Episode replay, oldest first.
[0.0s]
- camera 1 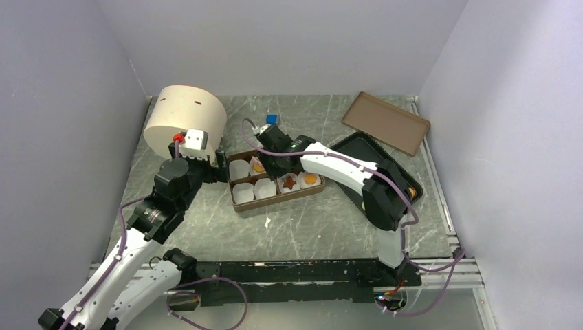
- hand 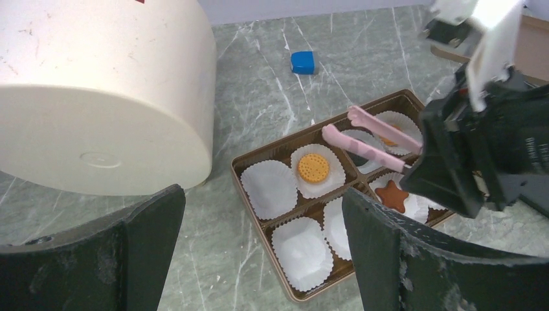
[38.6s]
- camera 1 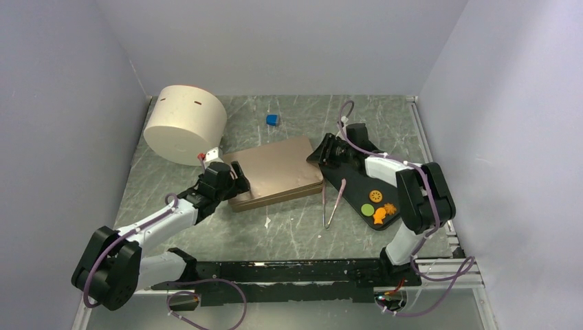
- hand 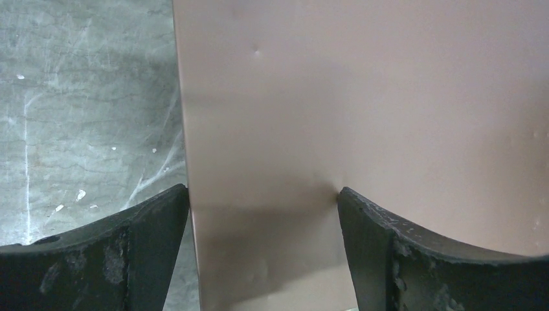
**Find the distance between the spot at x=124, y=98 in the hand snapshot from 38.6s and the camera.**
Close to 6.7 in.

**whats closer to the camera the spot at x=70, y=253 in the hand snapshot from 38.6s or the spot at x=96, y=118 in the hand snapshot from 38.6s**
The spot at x=70, y=253 in the hand snapshot from 38.6s is nearer the lens.

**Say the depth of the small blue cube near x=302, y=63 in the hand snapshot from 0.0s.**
Estimated at 20.5 in.

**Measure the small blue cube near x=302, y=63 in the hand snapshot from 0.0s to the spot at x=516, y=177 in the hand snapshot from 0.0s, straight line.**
roughly 15.5 in

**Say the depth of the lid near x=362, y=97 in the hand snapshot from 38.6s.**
5.9 in, roughly.

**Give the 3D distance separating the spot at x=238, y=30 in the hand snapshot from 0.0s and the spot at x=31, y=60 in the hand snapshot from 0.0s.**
Approximately 17.4 in.

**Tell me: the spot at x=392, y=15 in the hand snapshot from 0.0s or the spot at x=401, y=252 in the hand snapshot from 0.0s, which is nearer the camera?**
The spot at x=401, y=252 in the hand snapshot from 0.0s sits closer.

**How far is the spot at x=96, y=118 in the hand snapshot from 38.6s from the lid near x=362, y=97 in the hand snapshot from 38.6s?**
They're about 6.1 in apart.

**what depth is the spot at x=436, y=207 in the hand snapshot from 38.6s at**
Roughly 6.8 in from the viewpoint.

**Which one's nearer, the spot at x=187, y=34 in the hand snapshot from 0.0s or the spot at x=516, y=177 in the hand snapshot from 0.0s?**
The spot at x=516, y=177 in the hand snapshot from 0.0s, I think.

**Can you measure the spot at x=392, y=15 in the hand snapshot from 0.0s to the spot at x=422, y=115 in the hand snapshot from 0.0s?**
Roughly 21.3 in.

